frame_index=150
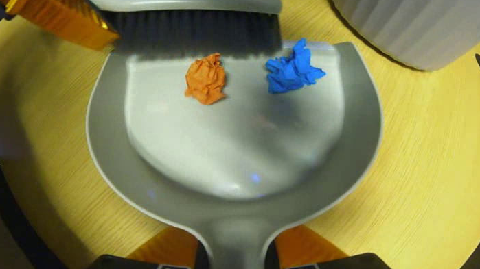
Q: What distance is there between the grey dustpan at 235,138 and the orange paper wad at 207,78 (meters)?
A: approximately 0.061 metres
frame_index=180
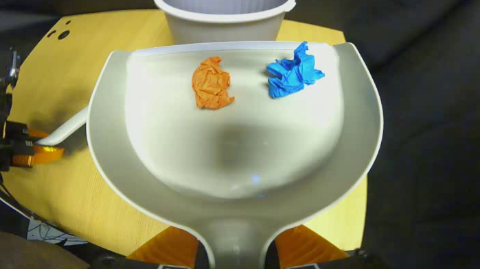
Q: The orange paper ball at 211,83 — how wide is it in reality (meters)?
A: approximately 0.033 metres
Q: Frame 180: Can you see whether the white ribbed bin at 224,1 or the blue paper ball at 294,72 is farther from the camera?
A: the white ribbed bin
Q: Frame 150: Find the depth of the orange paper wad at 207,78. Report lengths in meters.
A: approximately 0.179 metres
